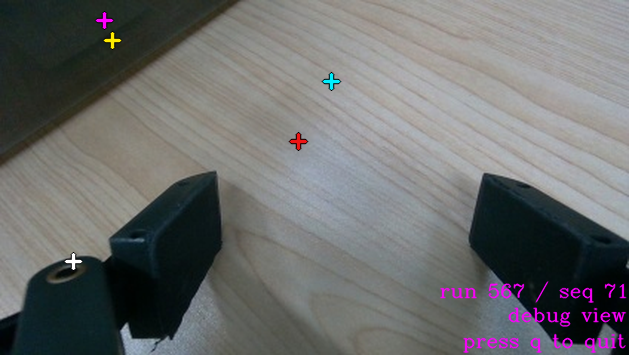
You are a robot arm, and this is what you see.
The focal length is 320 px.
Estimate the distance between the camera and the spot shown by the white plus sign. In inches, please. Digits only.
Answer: 2.4
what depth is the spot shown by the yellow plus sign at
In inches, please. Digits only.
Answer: 5.7
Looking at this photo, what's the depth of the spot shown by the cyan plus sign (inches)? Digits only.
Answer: 5.2
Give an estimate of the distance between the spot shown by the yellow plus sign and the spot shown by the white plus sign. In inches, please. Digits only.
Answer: 4.8
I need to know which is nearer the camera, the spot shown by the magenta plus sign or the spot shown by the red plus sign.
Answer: spot shown by the red plus sign
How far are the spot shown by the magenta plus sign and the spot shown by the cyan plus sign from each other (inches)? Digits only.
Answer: 4.4
